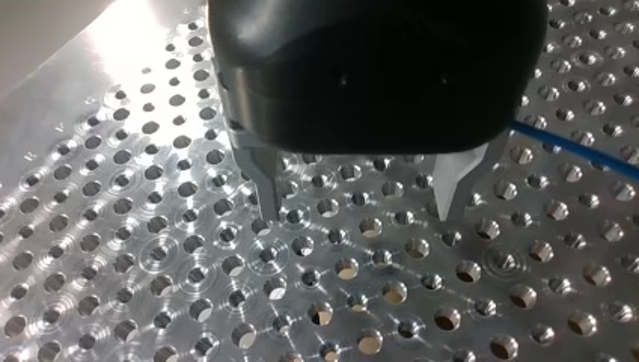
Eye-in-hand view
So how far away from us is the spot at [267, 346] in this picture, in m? 0.164 m.
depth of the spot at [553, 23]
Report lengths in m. 0.237 m.
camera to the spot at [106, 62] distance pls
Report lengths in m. 0.255 m.
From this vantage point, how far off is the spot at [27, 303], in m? 0.182 m.
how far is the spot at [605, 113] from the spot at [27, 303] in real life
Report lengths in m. 0.255 m.
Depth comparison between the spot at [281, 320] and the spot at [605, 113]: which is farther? The spot at [605, 113].
